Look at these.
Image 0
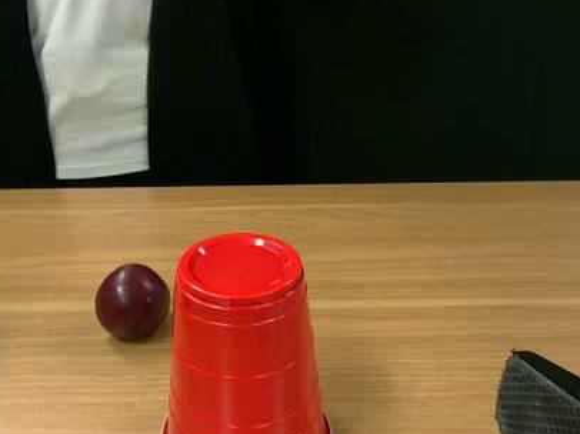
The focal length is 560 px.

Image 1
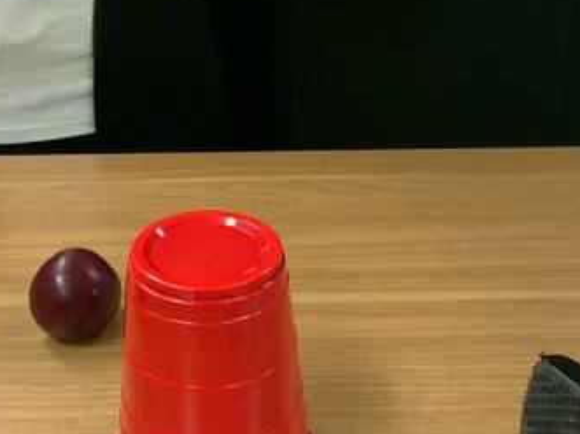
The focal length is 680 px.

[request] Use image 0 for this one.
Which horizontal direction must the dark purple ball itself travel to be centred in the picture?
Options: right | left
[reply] right
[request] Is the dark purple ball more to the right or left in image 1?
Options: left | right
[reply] left
